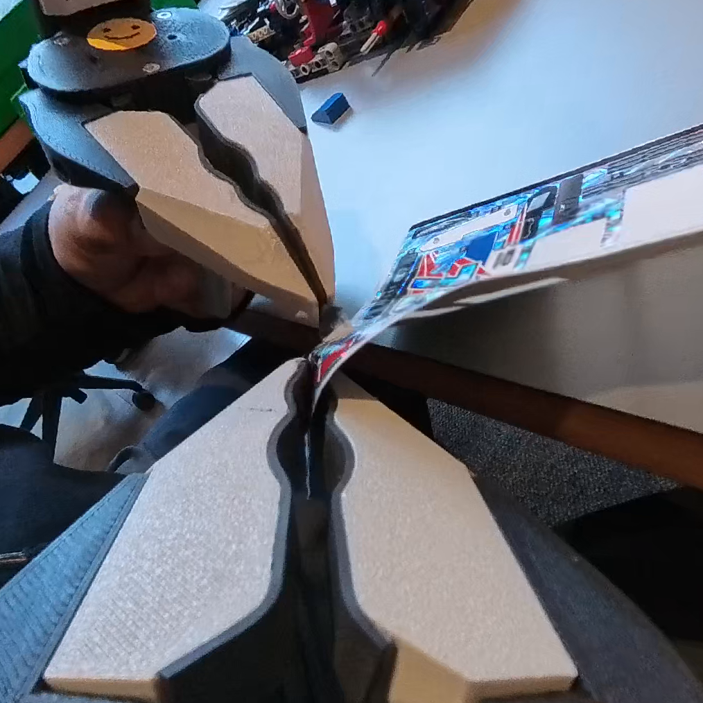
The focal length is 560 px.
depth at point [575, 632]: 6.8 centimeters
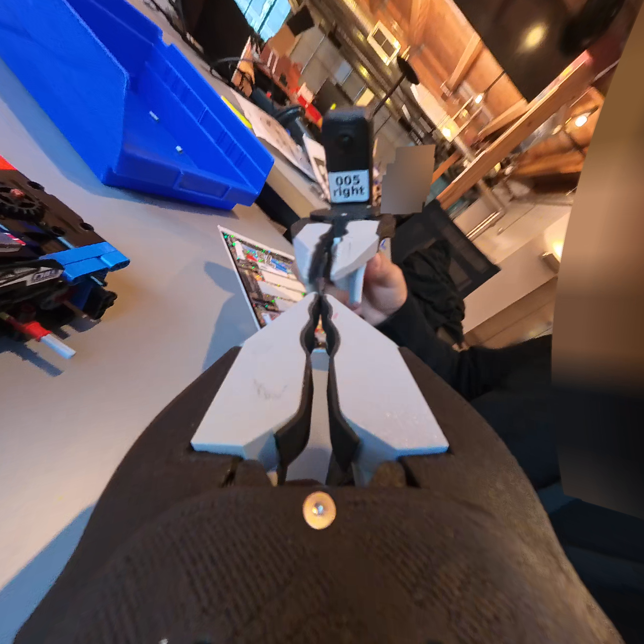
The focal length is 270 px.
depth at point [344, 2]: 483.5 centimeters
